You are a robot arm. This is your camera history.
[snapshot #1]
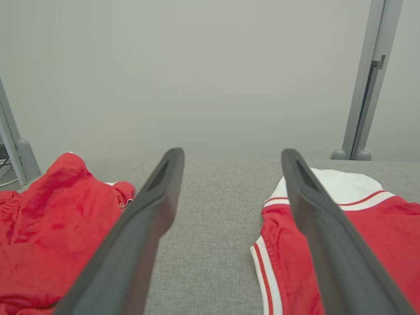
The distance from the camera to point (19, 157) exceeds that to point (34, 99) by 0.144 m.
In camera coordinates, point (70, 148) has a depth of 0.860 m.
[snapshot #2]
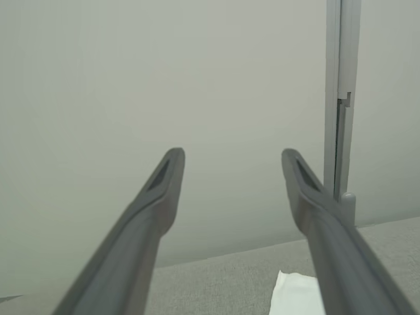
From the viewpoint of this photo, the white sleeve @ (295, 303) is 0.279 m away.
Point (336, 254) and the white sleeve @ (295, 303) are 0.262 m apart.
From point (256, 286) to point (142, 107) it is 0.408 m.
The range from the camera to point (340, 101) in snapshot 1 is 0.639 m.
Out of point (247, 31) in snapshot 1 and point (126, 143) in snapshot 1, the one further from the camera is point (126, 143) in snapshot 1.
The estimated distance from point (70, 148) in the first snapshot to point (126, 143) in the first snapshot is 0.188 m.
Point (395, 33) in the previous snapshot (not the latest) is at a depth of 0.534 m.
